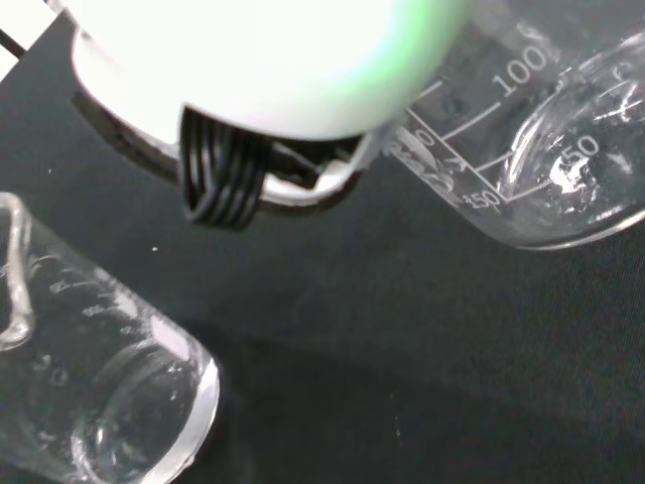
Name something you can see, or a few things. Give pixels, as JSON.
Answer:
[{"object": "graduated beaker", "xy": [544, 151]}]

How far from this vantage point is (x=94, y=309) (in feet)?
0.62

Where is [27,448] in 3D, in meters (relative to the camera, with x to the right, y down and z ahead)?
(-0.087, 0.060, 0.182)

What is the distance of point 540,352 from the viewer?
18.6cm

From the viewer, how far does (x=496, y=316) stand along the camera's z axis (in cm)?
20.0

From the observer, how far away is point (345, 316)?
22.9 centimetres

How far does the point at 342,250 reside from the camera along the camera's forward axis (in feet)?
0.82

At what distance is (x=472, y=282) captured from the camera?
212 millimetres

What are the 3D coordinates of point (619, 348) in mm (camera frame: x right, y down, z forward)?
(83, 30, 176)

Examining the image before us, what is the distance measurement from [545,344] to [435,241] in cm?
5.9

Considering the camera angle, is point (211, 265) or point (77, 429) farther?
point (211, 265)

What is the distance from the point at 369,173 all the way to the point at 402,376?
3.93 inches

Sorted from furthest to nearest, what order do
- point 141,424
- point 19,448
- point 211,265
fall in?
point 211,265, point 141,424, point 19,448

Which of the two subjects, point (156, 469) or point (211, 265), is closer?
point (156, 469)

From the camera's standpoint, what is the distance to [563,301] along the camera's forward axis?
19.2 cm

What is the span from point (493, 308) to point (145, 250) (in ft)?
0.61

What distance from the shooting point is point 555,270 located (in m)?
0.20

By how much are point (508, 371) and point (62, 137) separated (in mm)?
372
